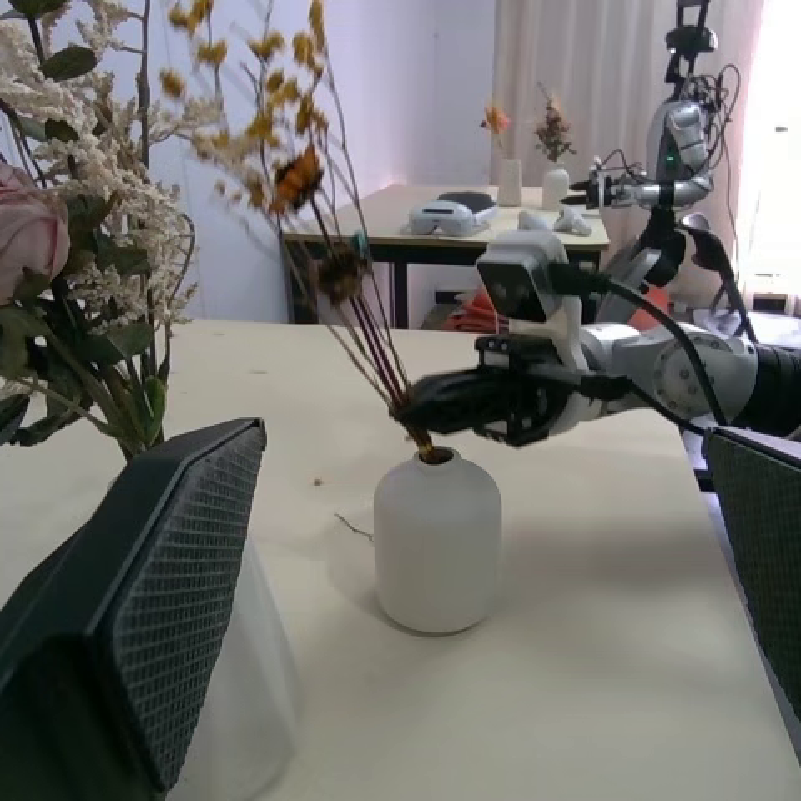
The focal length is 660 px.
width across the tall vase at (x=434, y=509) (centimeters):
6.8
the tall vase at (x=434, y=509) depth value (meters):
0.342
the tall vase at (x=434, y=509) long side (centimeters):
9.6
